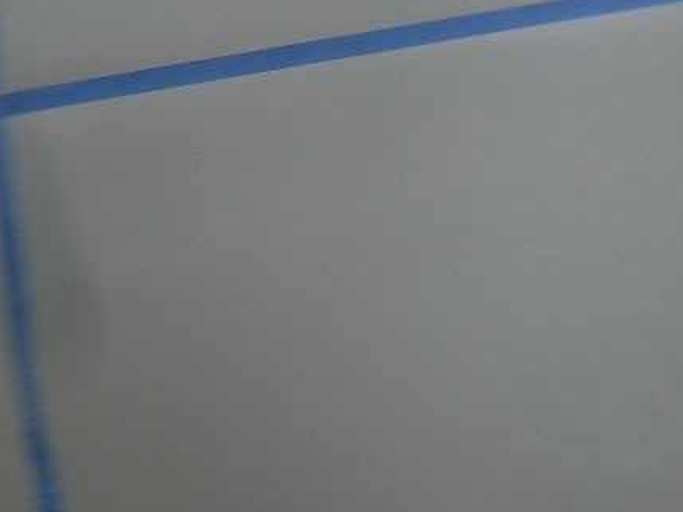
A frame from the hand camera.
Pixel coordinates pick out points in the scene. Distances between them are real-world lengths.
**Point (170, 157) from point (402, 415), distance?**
~6.0 in

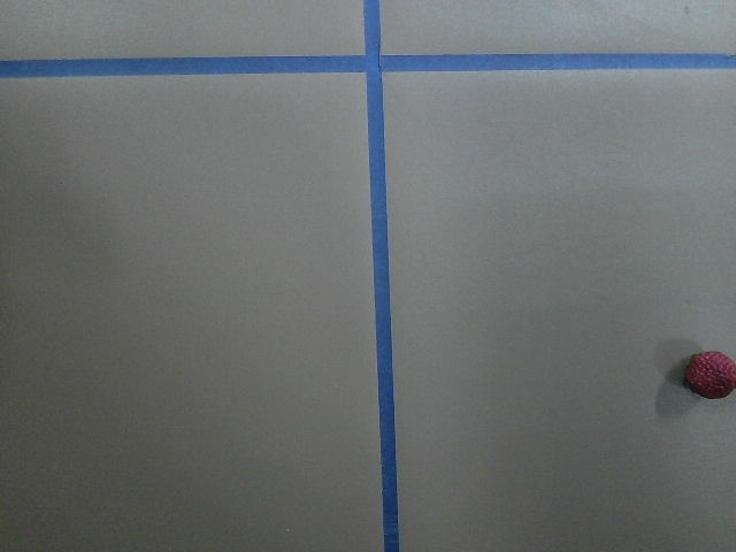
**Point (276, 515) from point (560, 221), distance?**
~10.4 in

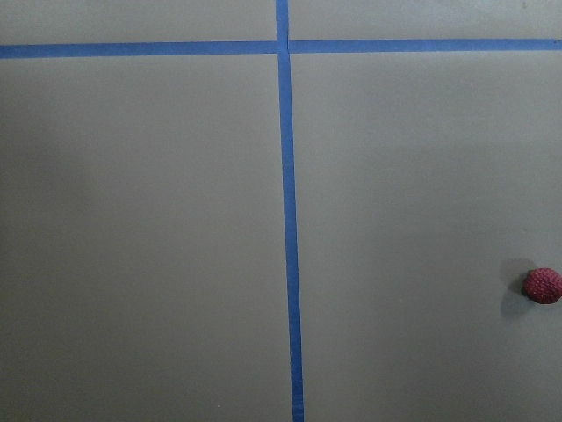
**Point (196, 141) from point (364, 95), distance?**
~5.6 in

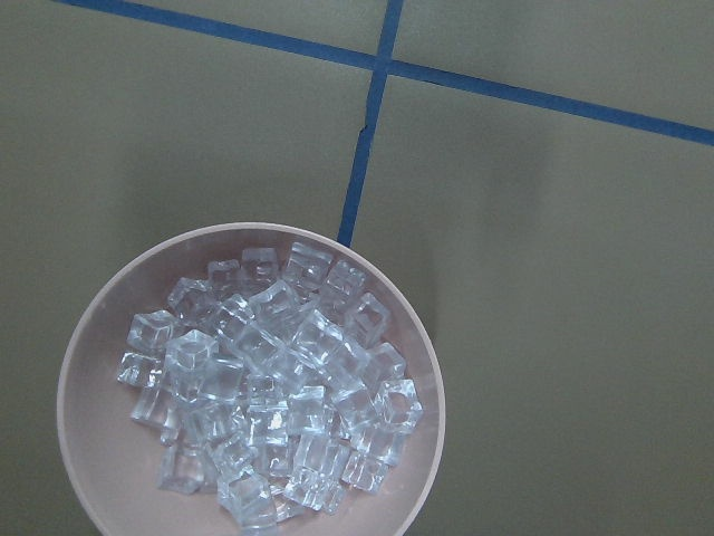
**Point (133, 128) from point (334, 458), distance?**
~10.1 in

